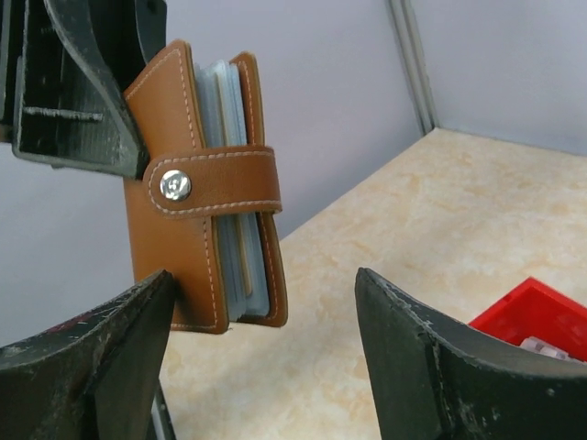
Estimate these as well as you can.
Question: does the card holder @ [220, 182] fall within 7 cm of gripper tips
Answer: Yep

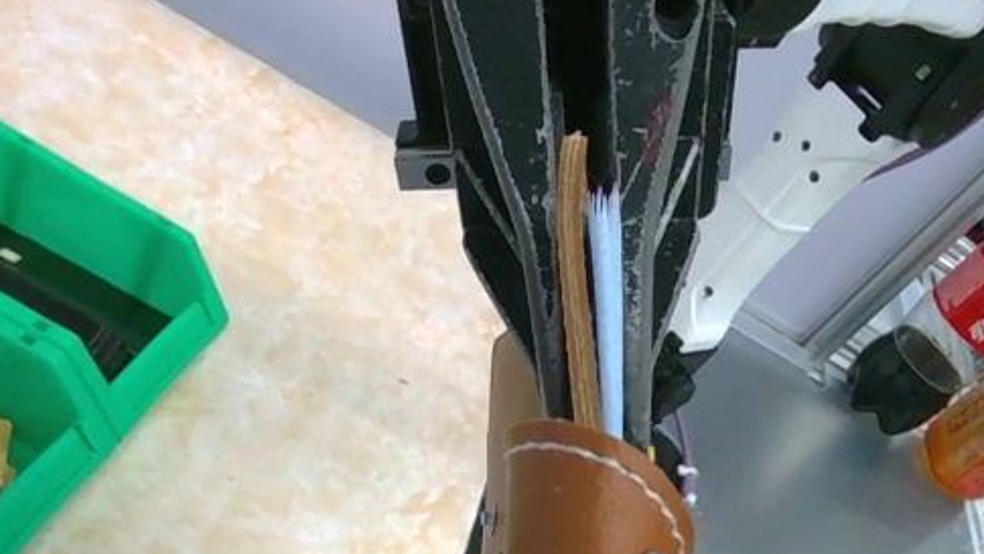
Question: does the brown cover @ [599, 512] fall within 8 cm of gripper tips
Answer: Yep

